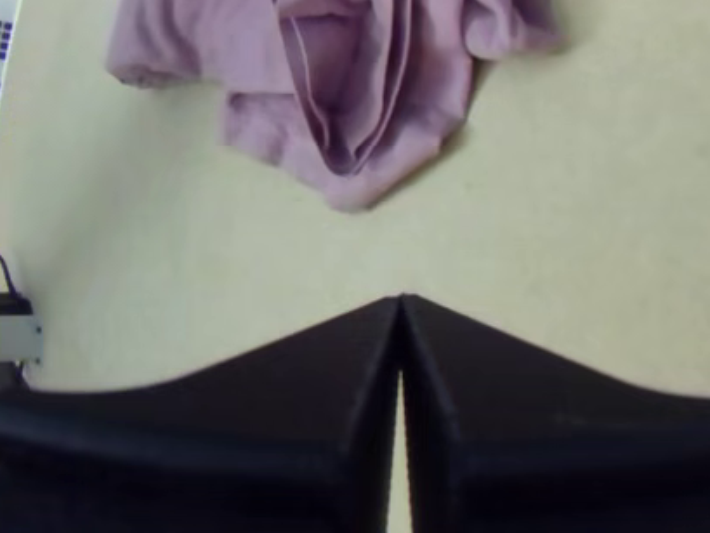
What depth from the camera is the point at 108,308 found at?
18.65 inches

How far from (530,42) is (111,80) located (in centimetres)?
38.9

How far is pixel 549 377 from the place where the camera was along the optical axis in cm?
6.2

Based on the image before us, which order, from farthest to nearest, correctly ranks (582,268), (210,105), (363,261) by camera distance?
(210,105)
(363,261)
(582,268)

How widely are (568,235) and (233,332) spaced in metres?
0.21

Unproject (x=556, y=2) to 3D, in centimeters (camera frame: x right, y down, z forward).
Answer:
(8.1, -10.5, 21.4)

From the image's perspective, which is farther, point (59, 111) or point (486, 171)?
point (59, 111)

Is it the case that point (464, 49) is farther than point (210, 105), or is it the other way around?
point (210, 105)

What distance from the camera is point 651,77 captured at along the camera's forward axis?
0.19 metres

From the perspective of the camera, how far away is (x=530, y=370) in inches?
2.53

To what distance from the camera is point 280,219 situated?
0.33 m

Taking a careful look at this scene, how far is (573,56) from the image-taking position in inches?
8.32

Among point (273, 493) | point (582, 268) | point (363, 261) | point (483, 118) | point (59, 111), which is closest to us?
point (273, 493)

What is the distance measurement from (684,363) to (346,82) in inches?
7.60

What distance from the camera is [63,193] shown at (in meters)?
0.54

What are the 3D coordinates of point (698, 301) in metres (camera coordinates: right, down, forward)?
(0.120, 0.017, 0.187)

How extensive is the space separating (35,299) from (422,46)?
557mm

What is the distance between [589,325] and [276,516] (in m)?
0.20

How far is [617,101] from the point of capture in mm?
202

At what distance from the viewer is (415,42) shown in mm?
242

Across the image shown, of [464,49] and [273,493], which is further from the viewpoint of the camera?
[464,49]

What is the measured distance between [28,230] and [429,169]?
0.55 m

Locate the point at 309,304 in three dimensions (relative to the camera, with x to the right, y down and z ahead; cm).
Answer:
(-2.4, 2.0, 31.2)
